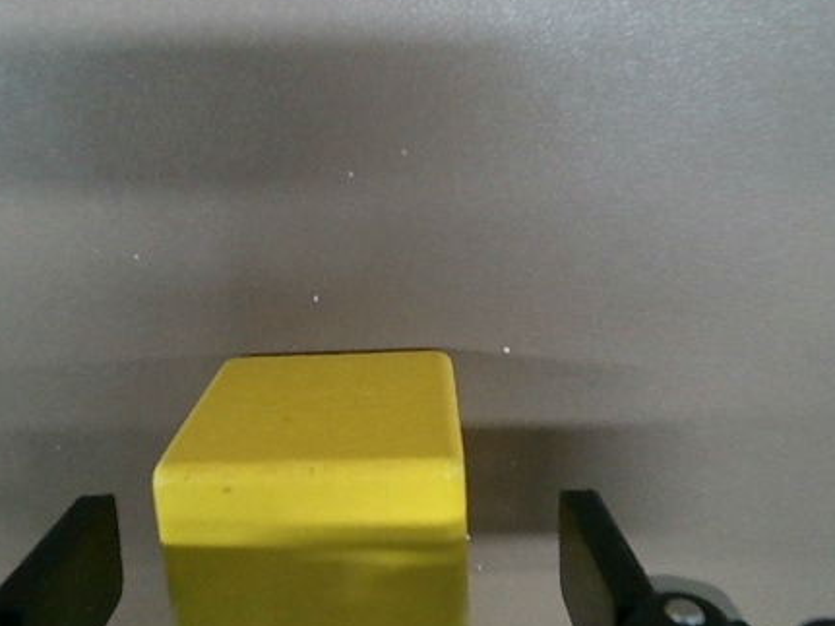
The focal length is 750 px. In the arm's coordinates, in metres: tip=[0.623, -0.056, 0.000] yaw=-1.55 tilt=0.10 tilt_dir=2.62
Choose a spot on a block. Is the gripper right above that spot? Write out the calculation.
Block: pixel (310, 497)
Spot straight below the gripper: (341, 510)
Gap right in the image ≈ 0.000 m
Gap up in the image ≈ 0.025 m
Image right, in the arm's axes = (cos(yaw), sin(yaw)) = (cos(-1.55), sin(-1.55)) = (0.021, -1.000)
Image up, in the arm's axes = (-sin(yaw), cos(yaw)) = (1.000, 0.021)
Move = gap right * image right + gap up * image up = 0.000 * (0.021, -1.000) + 0.025 * (1.000, 0.021) = (0.025, 0.001) m
Target = tip + move = (0.623, -0.056) + (0.025, 0.001) = (0.648, -0.055) m
Length of the move = sqrt(0.025^2 + 0.001^2) = 0.025 m
Lined up (within 0.02 m)? 0.025 >= 0.02, so no
